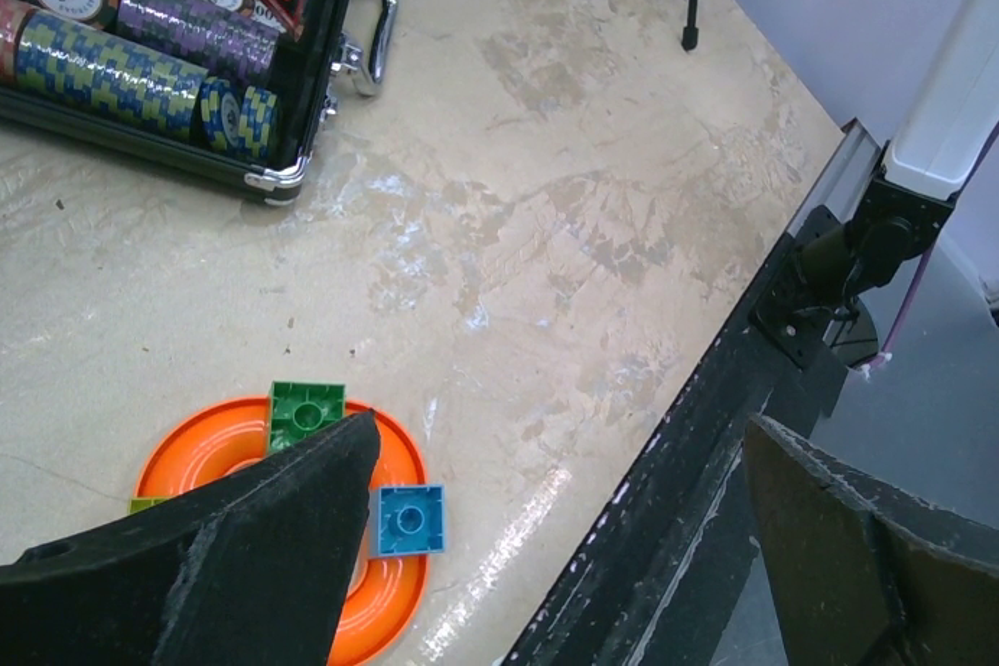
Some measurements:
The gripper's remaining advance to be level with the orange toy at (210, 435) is 71 mm.
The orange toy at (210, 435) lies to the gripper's left.
